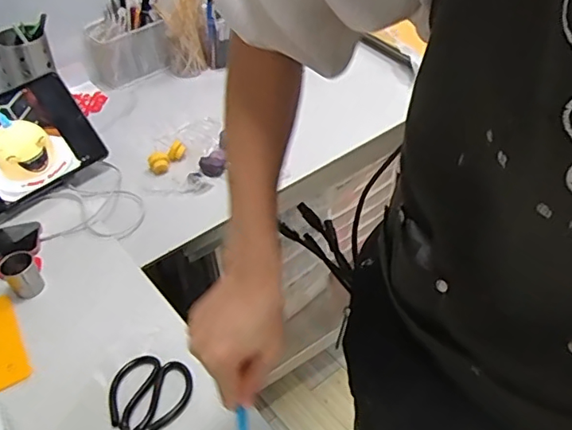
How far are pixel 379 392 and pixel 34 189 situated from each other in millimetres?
649

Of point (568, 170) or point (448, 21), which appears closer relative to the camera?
point (568, 170)

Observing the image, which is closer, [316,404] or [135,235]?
[135,235]

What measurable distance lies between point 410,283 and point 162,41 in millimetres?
957

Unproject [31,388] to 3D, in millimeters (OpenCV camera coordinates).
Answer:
(-297, 202, 610)

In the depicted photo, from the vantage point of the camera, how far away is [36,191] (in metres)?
0.876

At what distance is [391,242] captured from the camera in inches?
17.29

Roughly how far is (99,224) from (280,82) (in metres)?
0.492

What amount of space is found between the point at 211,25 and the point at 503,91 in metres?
0.957

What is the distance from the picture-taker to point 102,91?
1166 millimetres

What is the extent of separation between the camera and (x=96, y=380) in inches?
24.53

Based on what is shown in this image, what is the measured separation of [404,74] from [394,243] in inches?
31.11

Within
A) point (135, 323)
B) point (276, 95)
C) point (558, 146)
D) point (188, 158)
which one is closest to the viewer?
point (558, 146)

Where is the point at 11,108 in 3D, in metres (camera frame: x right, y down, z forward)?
(-0.451, -0.174, 0.872)

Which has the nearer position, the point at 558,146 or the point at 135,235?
the point at 558,146

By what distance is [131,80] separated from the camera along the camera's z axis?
1.179 m

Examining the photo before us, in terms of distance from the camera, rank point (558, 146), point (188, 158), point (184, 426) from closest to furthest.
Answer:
1. point (558, 146)
2. point (184, 426)
3. point (188, 158)

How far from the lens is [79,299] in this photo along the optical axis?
730mm

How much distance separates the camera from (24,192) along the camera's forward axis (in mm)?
868

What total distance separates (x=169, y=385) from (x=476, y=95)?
1.546ft

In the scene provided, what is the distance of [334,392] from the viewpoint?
1445 mm

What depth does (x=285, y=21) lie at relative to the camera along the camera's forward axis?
0.360 meters

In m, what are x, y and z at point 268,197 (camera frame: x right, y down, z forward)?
(-0.015, -0.015, 0.455)
